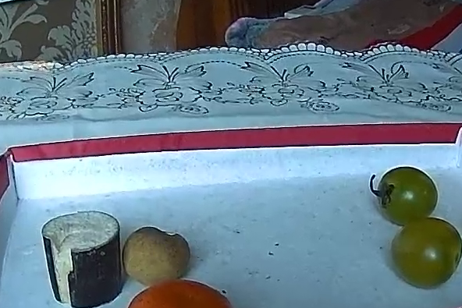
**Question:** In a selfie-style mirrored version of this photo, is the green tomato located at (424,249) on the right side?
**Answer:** No.

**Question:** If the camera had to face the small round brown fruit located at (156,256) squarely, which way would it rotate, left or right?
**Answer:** Left.

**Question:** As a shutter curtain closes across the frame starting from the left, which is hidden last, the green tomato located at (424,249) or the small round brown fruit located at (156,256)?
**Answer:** The green tomato.

